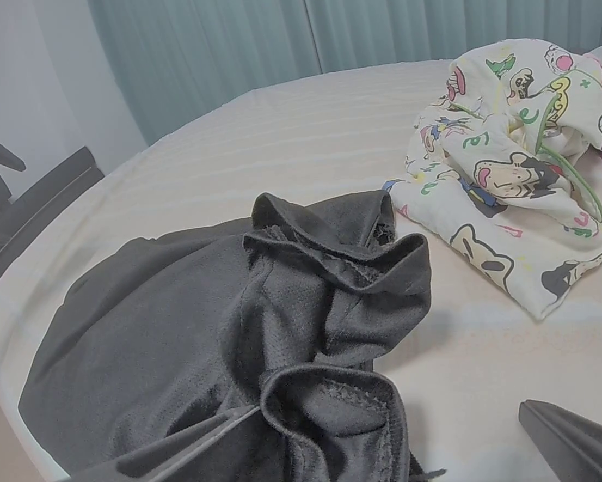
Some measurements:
In terms of distance to the camera, which is greater: the surface at x=539, y=277 or the surface at x=155, y=119?
the surface at x=155, y=119
the surface at x=579, y=66 further from lens than the surface at x=593, y=221
Write 1 for yes and 0 for no.
1
Can you estimate how far the surface at x=593, y=221 is from the surface at x=155, y=119 (inches)? Roughly is fine. Say it as you would aloud.
one hundred three inches
Out of the surface at x=474, y=117 and the surface at x=161, y=200, which is closer in?
the surface at x=474, y=117
distance camera the surface at x=323, y=316
Answer in inches. Roughly is fine. Say it as you would aloud.
five inches
